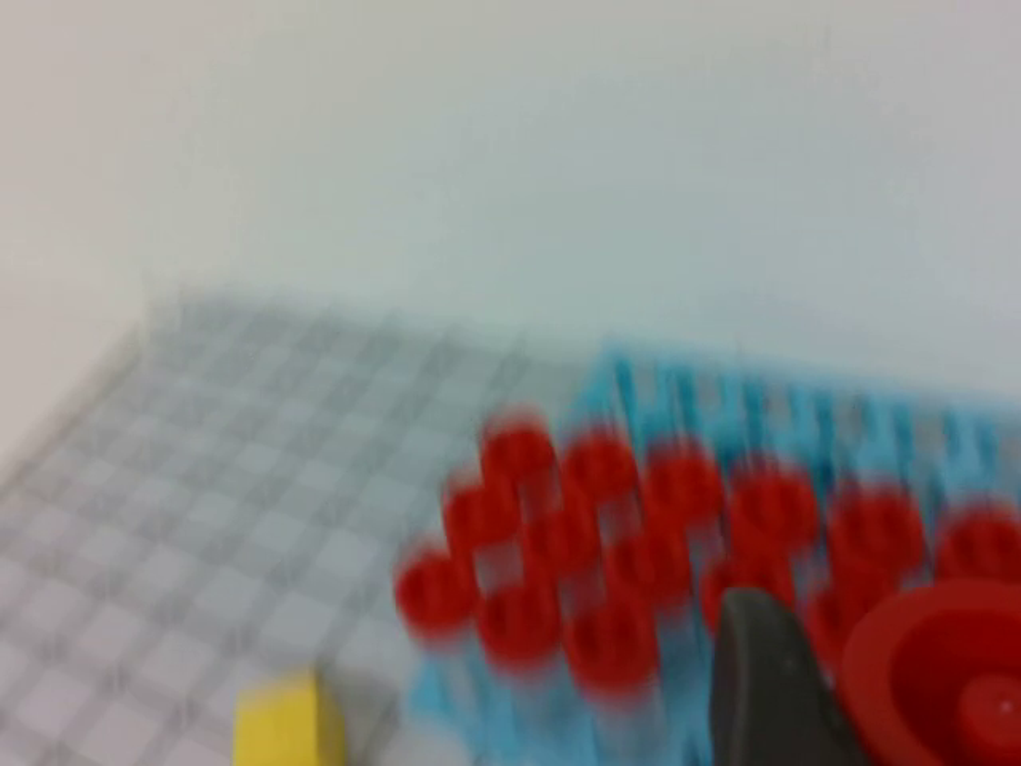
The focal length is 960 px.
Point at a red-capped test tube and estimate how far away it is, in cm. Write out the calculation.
Location: (611, 639)
Edge pixels: (578, 687), (657, 677)
Apparent size = √((657 - 578)² + (687 - 677)²) = 80 px
True size ≈ 2.4 cm
Depth = focal length · true size / apparent size = 960 · 2.4 / 80 = 28.8 cm
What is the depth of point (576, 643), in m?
0.294
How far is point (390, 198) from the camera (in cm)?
53.5
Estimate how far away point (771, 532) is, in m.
0.311
